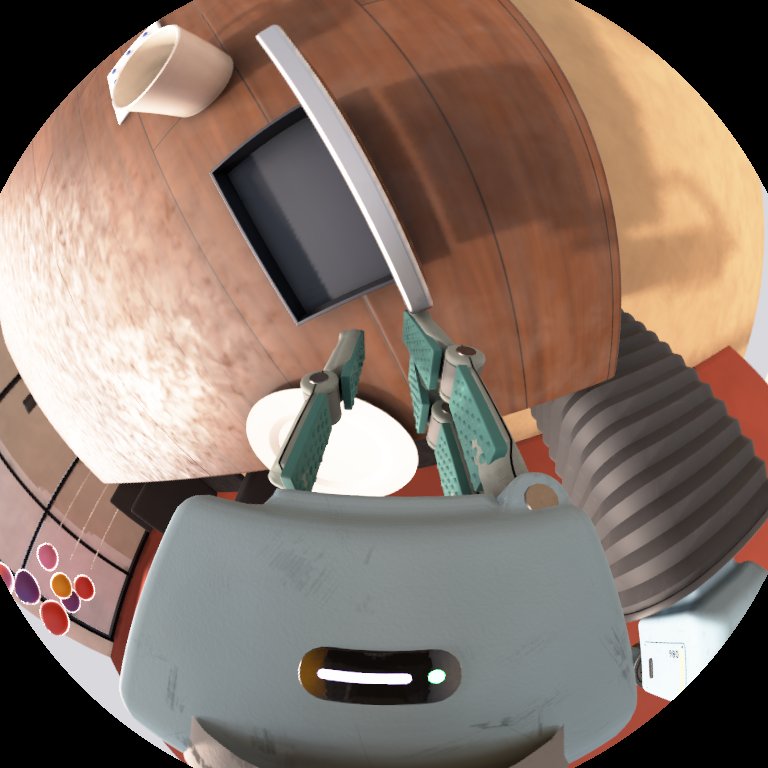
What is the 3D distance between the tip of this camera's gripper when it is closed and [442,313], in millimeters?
164

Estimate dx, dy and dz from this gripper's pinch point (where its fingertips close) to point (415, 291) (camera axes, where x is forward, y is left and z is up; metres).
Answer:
(-0.018, -0.013, 0.030)

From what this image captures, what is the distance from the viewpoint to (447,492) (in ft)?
0.28

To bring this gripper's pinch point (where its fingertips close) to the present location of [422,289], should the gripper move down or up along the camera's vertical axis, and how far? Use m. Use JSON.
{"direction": "up", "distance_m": 0.031}

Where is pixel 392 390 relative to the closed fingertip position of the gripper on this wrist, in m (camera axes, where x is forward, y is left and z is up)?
(0.207, -0.009, -0.021)

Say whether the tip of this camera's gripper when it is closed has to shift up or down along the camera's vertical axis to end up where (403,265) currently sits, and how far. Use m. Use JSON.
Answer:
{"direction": "up", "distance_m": 0.040}

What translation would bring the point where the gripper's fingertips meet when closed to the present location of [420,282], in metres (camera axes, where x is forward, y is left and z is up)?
(-0.021, -0.015, 0.034)

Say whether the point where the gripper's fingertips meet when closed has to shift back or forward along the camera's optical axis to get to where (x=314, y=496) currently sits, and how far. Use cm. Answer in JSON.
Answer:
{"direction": "back", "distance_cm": 8.6}

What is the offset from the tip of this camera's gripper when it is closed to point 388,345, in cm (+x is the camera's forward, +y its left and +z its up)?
(16.7, -0.3, 3.3)

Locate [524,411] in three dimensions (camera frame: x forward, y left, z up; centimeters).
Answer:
(141.3, -85.8, -16.8)

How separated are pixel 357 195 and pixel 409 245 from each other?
3.2 cm

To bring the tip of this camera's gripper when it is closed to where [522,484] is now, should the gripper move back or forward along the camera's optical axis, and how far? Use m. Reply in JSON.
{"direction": "back", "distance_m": 0.087}

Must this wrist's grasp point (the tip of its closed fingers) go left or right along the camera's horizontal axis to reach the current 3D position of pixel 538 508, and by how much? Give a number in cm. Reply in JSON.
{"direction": "right", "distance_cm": 2.7}

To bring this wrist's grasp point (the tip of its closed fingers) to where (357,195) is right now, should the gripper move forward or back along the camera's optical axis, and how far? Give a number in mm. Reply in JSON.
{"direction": "back", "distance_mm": 43}

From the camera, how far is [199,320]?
288mm

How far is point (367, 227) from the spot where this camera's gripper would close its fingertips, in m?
0.16

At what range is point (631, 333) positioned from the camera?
1.284 ft

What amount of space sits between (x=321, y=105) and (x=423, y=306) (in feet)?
0.35

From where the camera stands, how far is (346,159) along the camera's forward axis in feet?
0.25
